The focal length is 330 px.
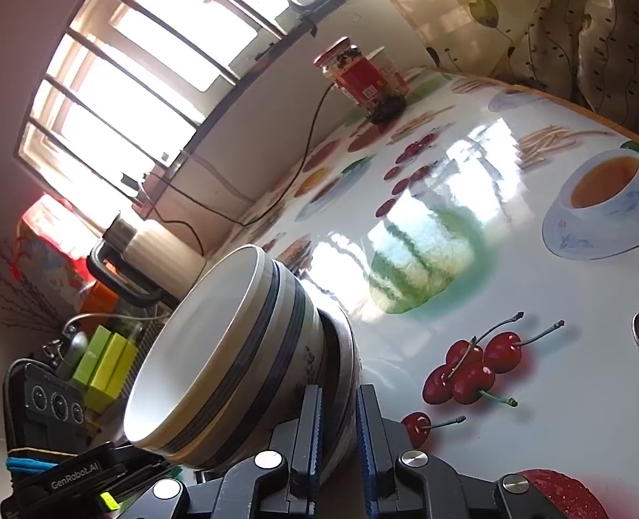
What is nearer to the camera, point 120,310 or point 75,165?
point 120,310

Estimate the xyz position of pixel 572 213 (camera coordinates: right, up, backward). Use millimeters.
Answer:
(123, 28, -126)

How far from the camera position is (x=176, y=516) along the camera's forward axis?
0.048m

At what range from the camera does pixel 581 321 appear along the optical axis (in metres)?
0.095

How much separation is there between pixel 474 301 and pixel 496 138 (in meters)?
0.145

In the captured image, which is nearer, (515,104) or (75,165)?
(515,104)

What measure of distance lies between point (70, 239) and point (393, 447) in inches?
37.74

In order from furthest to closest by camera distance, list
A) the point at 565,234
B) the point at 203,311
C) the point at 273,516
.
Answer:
1. the point at 203,311
2. the point at 565,234
3. the point at 273,516

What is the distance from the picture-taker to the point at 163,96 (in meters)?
0.633

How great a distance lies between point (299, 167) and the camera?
65.4cm

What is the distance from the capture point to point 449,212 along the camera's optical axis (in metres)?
0.202

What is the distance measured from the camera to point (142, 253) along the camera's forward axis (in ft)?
1.902

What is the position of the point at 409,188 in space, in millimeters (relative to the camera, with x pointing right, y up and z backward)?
(73, 61, -262)

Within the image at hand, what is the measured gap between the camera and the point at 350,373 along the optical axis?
12.5cm

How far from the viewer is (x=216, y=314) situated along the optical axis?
0.184 meters

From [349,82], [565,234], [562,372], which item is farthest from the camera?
[349,82]

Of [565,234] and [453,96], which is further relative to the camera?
[453,96]

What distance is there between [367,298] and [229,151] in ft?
2.012

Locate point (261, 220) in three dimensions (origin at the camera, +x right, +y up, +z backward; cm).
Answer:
(-10.4, 7.2, -58.7)

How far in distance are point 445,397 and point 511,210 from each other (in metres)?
0.110

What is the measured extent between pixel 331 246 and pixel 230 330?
8.02 inches

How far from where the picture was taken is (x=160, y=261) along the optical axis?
598mm

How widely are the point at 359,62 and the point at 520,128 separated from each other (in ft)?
0.898
